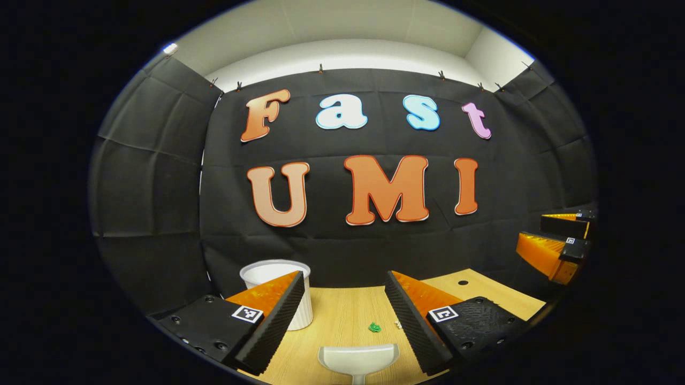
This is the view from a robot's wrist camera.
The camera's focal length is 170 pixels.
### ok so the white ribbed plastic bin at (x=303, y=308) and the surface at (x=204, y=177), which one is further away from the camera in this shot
the surface at (x=204, y=177)

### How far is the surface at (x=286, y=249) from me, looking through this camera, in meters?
approximately 0.627 m

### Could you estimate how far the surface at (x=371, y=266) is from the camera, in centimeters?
approximately 62.1 cm

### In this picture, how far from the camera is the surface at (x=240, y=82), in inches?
approximately 29.4 in

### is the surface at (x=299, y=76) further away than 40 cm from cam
yep

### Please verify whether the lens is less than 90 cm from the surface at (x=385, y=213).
yep

